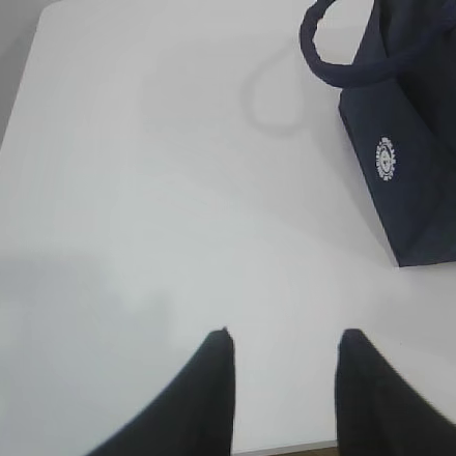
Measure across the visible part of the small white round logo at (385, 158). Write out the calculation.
True size ~ 3.6 cm
Edges: (385, 138), (385, 180)
Size in pixels = 180 - 138 = 42 px
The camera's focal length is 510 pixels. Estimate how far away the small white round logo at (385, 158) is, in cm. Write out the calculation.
Distance = focal length * true size / size in pixels = 510 * 3.6 / 42 = 43.7 cm
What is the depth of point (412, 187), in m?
0.39
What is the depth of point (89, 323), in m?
0.40
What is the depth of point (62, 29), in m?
0.64
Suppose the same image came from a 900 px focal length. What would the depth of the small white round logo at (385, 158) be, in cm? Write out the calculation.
Distance = focal length * true size / size in pixels = 900 * 3.6 / 42 = 77.1 cm
